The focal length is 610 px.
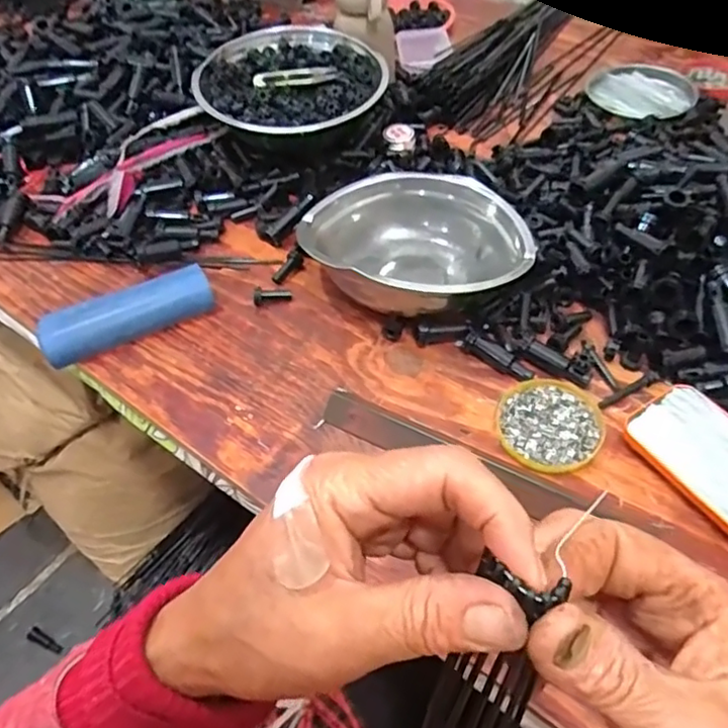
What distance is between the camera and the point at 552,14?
0.996 metres

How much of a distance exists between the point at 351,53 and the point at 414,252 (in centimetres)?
30.1

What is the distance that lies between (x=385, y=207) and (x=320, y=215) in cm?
7.0

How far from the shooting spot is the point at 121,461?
3.308 feet

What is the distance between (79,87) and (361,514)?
82.4 centimetres

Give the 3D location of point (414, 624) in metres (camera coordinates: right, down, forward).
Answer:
(0.015, 0.079, 0.187)

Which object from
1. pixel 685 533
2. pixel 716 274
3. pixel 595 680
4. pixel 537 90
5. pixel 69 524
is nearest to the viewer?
pixel 595 680

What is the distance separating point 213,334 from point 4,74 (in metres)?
0.577

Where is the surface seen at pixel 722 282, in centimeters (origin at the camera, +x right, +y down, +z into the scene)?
(31.5, -7.2, 54.3)

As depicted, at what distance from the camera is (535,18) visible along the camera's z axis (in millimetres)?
918

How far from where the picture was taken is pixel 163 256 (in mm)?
658

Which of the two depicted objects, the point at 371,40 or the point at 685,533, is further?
the point at 371,40

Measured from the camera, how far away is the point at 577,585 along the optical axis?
199mm

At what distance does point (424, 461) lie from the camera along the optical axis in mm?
195

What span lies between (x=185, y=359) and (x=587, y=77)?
2.254 feet

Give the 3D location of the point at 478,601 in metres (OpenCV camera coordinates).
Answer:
(0.035, 0.071, 0.185)

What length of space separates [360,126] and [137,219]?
11.33 inches

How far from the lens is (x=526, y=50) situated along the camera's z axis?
0.864 m

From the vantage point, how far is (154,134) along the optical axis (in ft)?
2.454

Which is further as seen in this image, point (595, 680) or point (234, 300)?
point (234, 300)

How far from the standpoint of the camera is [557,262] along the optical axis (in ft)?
1.945

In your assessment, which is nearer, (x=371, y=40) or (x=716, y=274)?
(x=716, y=274)

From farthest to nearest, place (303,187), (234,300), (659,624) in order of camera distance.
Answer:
(303,187)
(234,300)
(659,624)
